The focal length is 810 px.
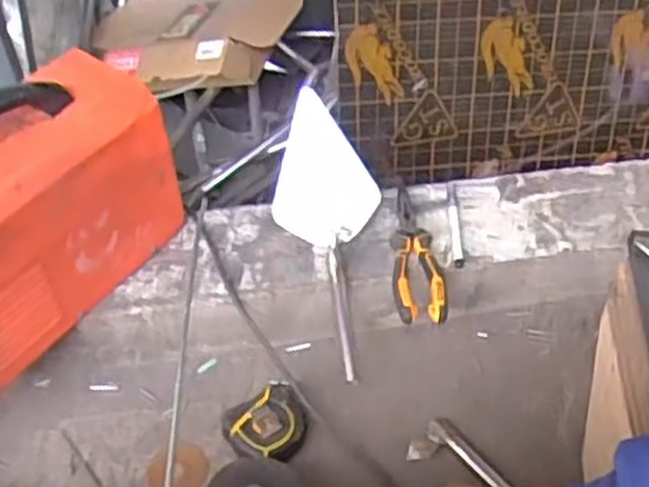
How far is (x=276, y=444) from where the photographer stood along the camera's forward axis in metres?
0.840

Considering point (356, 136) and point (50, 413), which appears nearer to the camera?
point (50, 413)

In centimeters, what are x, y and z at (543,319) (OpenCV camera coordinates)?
(26.9, 9.4, 98.0)

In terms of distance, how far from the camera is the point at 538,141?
110.1cm

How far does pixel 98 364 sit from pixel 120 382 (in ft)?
0.104

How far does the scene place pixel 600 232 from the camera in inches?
37.72

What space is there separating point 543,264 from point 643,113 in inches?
12.10

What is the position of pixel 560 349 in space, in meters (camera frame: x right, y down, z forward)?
(0.284, 0.127, 0.961)

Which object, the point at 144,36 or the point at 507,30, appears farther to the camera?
the point at 144,36

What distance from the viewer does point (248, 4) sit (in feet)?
4.439

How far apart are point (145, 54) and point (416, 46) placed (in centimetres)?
57.6

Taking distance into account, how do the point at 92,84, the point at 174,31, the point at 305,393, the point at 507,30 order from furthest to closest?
the point at 174,31, the point at 507,30, the point at 305,393, the point at 92,84

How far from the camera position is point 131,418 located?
91.4cm

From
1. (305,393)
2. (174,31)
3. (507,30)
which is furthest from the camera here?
(174,31)

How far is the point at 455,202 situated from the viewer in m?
0.991

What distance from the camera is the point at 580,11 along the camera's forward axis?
1000 millimetres

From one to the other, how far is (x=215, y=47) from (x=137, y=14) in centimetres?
27.7

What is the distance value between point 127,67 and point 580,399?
37.22 inches

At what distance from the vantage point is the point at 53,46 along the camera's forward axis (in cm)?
184.9

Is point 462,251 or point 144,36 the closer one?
point 462,251

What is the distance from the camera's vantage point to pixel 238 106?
5.408 ft

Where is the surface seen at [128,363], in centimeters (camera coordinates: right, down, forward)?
(-22.6, 13.9, 94.9)

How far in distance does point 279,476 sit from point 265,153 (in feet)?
2.006
